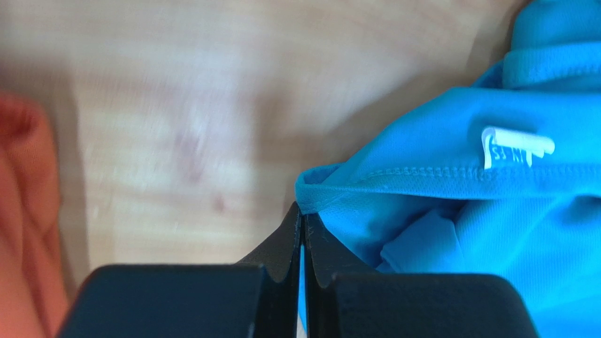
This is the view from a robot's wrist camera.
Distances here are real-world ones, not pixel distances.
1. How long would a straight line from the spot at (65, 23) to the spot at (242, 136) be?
8.4 cm
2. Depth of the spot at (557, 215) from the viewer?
13.6 cm
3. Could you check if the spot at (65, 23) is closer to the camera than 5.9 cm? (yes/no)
no
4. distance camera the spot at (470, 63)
14.4 cm
